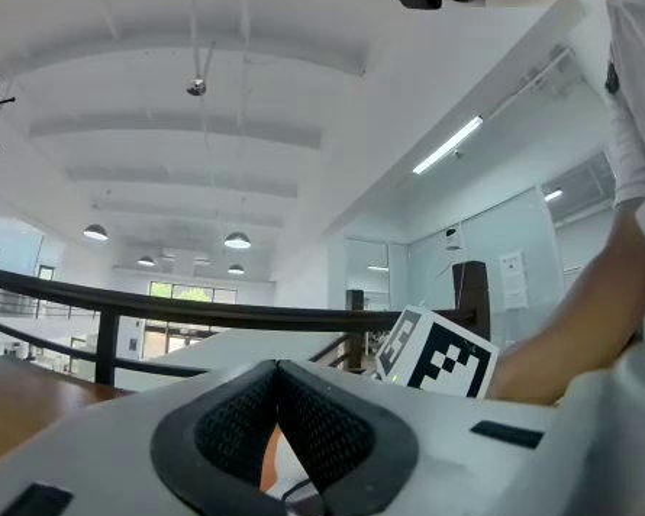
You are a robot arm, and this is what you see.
Query: Between the point at [473, 168] and the point at [139, 281], which is further from where the shot was taken?
Result: point at [139, 281]
Query: How much distance separates the camera from the point at [402, 303] (m)? Digits only.
Result: 4.89
Query: Find the real distance, not the image one, between the point at [473, 168] and the point at [139, 281]. (Unit: m) Digits only.
Result: 9.95
Query: What's the distance from my viewpoint to the point at [332, 260] (m)? Digits only.
Result: 4.31
Query: Which is the more distant of the point at [296, 215] and the point at [136, 144]?
Result: point at [296, 215]
Query: i need the depth for the point at [105, 116]
(Unit: m) Digits only.
Result: 2.36
Query: How far is the point at [332, 260] to the point at [296, 215] (m)? Digits only.
Result: 1.90
